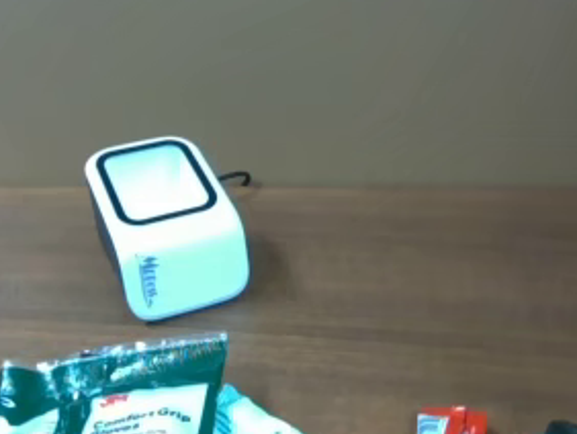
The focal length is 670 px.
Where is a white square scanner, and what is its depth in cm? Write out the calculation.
Location: (164, 209)
Edge pixels: (102, 243), (232, 206)
Apparent size = sqrt((232 - 102)**2 + (243 - 206)**2) = 135 px
Actual size ~ 9.2 cm
Depth = focal length * actual size / apparent size = 670 * 9.2 / 135 = 45.7 cm
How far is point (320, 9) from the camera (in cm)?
56.2
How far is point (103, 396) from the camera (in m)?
0.351
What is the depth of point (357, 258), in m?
0.505
